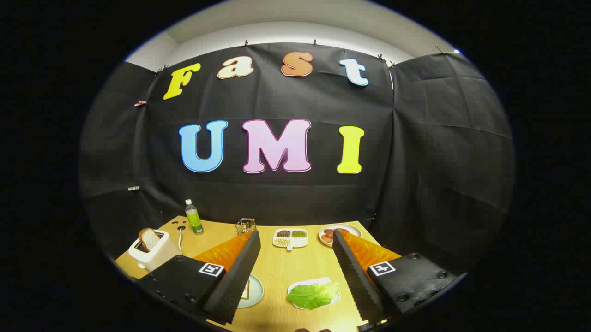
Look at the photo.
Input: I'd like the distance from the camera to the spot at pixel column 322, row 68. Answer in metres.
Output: 0.723
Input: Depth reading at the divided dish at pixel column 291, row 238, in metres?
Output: 0.611
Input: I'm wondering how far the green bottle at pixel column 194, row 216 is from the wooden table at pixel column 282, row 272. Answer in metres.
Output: 0.491
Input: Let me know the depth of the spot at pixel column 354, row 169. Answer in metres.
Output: 0.840
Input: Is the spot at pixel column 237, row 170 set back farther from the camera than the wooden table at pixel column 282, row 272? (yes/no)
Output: Yes
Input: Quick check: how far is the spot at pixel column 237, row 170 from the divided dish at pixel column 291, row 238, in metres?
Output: 0.477
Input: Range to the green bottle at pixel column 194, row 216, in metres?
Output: 0.561
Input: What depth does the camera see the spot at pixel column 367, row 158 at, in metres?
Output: 0.840
